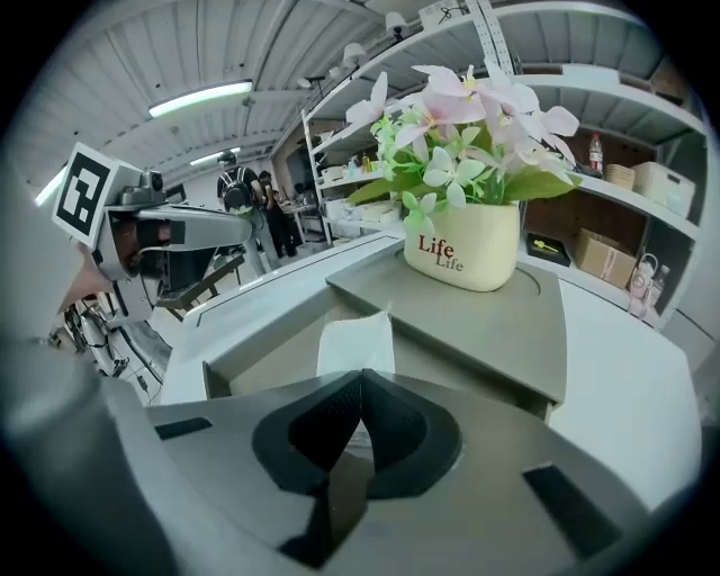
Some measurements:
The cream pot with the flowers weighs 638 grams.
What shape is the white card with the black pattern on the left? Square
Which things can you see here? Flowers, pot, gripper, shelves, cardboard box, bottle, people, ceiling lights
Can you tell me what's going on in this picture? A gripper holds a small white packet near a table with a pot of pink and white flowers, while people stand in the background of a workshop with shelves.
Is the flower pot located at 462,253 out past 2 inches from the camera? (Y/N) Y
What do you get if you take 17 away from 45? 28
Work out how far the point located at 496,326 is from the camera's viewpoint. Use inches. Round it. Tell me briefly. 4 inches or so.
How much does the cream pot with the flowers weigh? 638 grams
